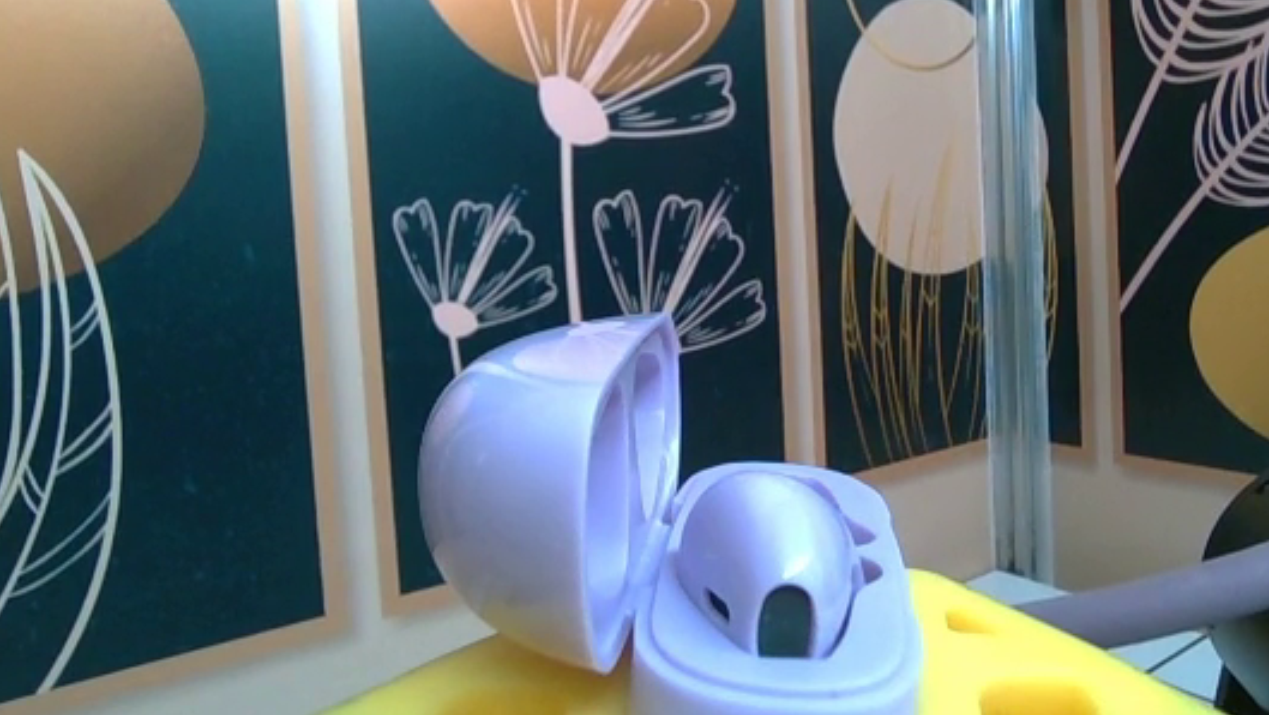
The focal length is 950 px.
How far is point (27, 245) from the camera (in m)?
0.461
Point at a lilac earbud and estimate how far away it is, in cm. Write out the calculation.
Pixel: (768, 565)
Opposite edges: (681, 532), (853, 593)
Apparent size = sqrt((853 - 681)**2 + (593 - 532)**2) = 182 px
Physical size ~ 1.3 cm
Distance = focal length * physical size / apparent size = 950 * 1.3 / 182 = 6.8 cm
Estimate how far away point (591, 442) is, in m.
0.064
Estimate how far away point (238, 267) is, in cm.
51.8
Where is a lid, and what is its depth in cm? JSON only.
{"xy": [550, 449], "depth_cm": 6.4}
